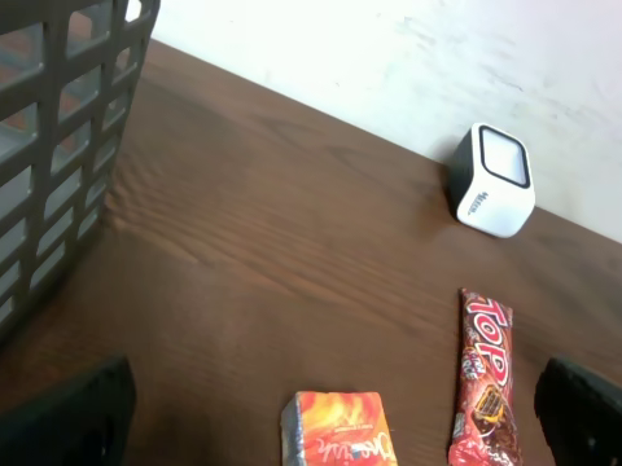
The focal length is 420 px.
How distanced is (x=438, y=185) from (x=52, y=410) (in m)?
0.53

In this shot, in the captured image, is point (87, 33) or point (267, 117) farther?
point (267, 117)

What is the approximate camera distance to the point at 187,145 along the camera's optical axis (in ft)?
1.29

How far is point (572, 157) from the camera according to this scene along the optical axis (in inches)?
22.90

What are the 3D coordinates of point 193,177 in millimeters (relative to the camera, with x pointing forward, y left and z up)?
(363, 99, 47)

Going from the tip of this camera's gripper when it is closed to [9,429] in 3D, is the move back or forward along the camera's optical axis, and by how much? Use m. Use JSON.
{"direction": "back", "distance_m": 0.029}

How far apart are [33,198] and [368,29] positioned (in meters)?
0.47

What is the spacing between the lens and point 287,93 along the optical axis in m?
0.56

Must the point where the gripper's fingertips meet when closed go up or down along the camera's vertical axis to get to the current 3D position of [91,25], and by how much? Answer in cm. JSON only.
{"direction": "up", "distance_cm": 10.3}

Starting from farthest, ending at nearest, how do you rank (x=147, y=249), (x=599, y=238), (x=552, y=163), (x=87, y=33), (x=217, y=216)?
(x=599, y=238)
(x=552, y=163)
(x=217, y=216)
(x=147, y=249)
(x=87, y=33)

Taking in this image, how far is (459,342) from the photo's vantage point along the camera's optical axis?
1.120 feet

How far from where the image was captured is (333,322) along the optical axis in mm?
305

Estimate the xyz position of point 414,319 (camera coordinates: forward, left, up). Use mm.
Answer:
(341, -85, -71)

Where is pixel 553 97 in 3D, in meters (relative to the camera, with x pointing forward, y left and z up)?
(0.535, -0.320, 0.178)

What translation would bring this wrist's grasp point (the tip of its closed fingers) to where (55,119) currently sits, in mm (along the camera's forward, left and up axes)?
(36, 81, 68)

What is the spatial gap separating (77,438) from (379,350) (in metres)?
0.24

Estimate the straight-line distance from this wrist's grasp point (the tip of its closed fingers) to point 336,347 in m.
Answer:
0.20

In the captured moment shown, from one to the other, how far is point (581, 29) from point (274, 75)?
0.38 meters

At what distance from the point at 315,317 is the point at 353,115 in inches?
14.01

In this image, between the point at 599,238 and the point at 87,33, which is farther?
the point at 599,238

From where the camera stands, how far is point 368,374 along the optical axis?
0.28m

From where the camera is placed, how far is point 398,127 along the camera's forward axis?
580 millimetres

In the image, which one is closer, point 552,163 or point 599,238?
point 552,163

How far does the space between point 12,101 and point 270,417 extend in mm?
195

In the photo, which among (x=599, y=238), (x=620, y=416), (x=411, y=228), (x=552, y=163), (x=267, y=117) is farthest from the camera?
(x=599, y=238)

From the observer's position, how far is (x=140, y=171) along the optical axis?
0.34 meters

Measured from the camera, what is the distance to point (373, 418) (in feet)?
0.73
